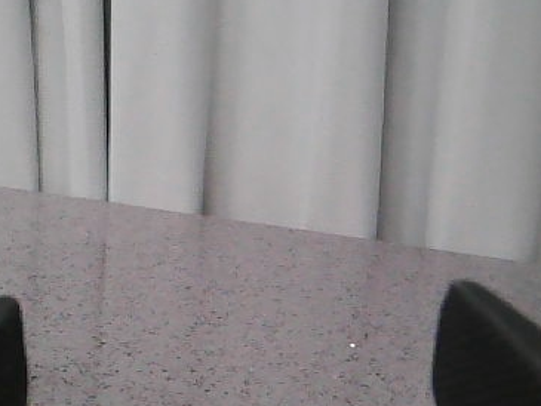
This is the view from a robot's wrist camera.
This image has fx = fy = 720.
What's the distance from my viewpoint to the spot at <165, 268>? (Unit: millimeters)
About 571 mm.
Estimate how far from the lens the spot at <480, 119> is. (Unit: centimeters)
The camera is 63 cm from the spot at <480, 119>.
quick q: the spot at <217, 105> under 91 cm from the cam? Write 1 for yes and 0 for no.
1
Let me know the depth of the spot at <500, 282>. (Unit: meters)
Somewhere near 0.60 m.
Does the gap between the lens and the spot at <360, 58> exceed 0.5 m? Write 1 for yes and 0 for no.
1
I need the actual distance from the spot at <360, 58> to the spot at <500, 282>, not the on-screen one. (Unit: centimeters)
Best guess: 22 cm.
